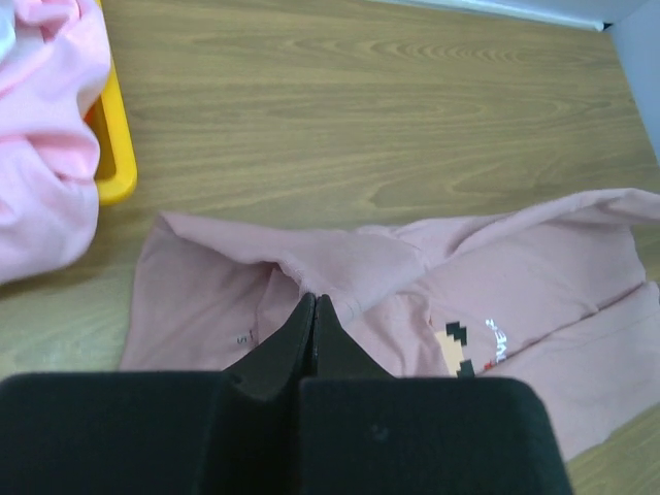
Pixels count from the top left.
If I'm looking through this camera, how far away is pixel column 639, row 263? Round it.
55 cm.
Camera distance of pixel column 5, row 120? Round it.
20 cm.
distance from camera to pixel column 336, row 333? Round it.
10 cm.
